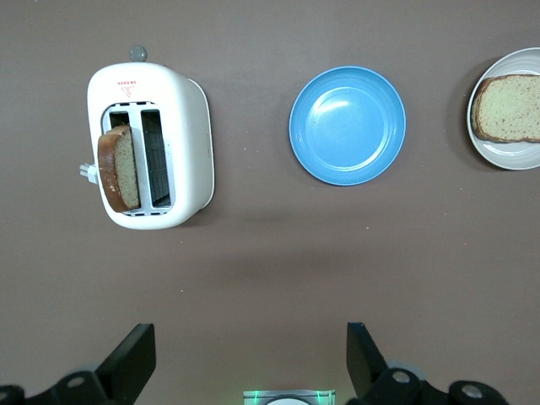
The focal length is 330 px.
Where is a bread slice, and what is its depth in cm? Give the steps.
Position in the image: (115, 145)
Endpoints: (112, 129), (122, 211)
Apparent size = √((122 − 112)² + (211 − 129)²) = 83 px
Physical size ≈ 10.2 cm
Distance from the camera = focal length × physical size ÷ apparent size = 330 × 10.2 ÷ 83 = 40.6 cm
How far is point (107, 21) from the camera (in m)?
0.54
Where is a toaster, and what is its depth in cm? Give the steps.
Position in the image: (143, 96)
Endpoints: (147, 62), (147, 229)
Apparent size = 229 − 62 = 167 px
Physical size ≈ 21.6 cm
Distance from the camera = focal length × physical size ÷ apparent size = 330 × 21.6 ÷ 167 = 42.7 cm
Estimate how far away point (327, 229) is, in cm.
61.4
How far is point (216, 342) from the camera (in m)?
0.67
